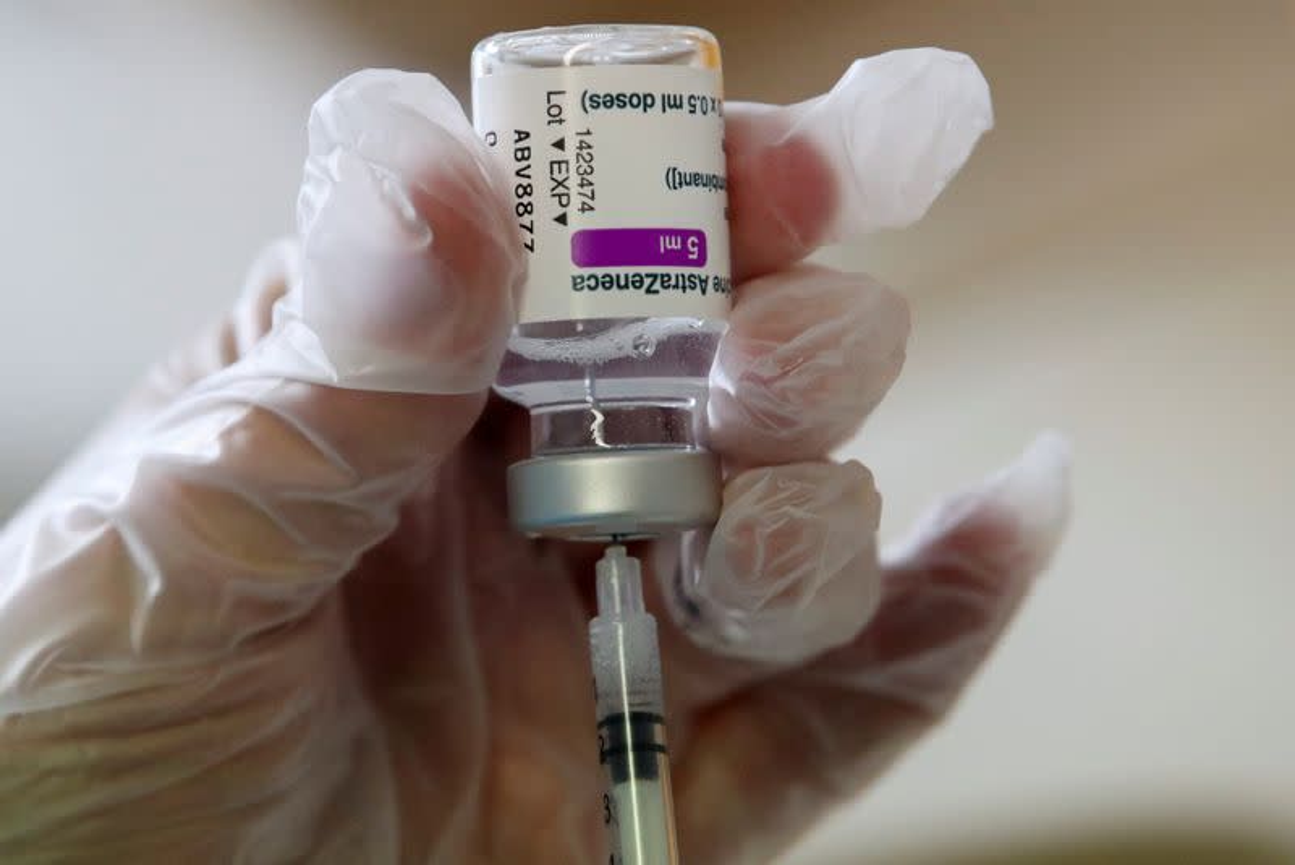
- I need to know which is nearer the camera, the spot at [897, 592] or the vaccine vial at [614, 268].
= vaccine vial at [614, 268]
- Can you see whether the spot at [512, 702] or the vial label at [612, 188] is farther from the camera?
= spot at [512, 702]
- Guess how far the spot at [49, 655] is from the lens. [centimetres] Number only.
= 19.0
